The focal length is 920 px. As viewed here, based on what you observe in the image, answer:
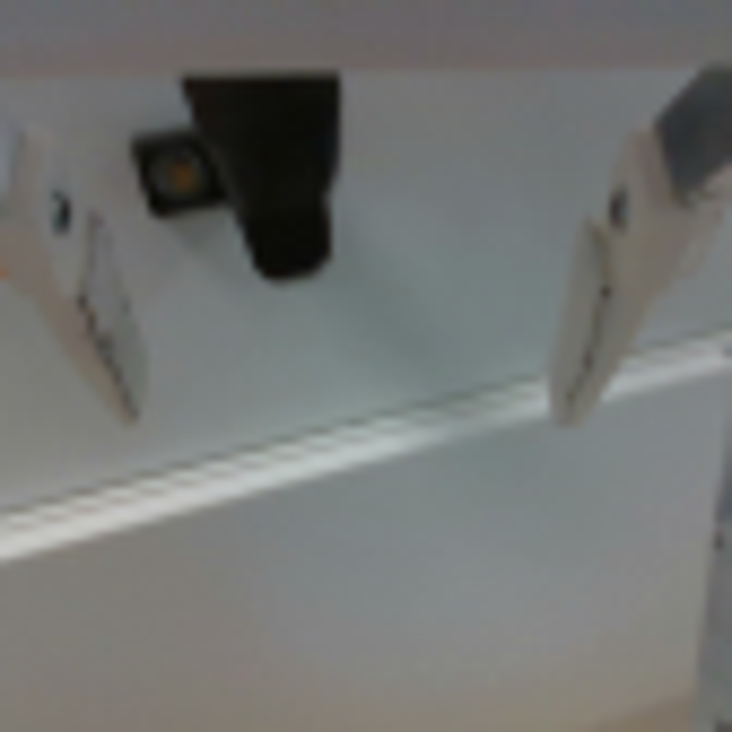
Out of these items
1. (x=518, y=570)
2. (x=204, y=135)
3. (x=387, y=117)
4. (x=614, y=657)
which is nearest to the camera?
(x=204, y=135)

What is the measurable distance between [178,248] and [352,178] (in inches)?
2.23

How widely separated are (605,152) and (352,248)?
0.089 metres

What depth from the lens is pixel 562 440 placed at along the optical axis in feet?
1.136

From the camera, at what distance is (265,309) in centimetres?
29.2

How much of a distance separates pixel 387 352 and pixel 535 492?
0.091m

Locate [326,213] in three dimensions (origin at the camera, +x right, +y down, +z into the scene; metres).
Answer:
(-0.011, -0.035, 0.208)

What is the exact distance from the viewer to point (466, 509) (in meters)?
0.350

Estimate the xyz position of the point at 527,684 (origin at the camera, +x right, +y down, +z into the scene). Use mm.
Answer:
(70, 147, 426)

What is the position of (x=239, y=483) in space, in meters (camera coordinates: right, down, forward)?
(-0.046, 0.040, 0.311)

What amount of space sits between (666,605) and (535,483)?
12.2cm

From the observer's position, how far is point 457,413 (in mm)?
329

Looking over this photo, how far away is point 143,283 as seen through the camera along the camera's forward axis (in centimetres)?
27.6

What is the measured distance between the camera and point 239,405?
30.6 cm

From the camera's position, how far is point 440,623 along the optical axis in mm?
381

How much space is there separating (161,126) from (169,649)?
19.1cm

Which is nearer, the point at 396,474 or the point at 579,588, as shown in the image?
the point at 396,474

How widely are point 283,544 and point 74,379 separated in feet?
0.314

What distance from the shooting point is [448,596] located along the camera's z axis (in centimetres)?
37.4

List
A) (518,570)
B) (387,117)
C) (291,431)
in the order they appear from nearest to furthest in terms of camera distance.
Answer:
(387,117), (291,431), (518,570)

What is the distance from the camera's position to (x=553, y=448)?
347 mm

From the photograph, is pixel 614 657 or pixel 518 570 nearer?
pixel 518 570

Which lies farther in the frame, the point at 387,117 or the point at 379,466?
the point at 379,466
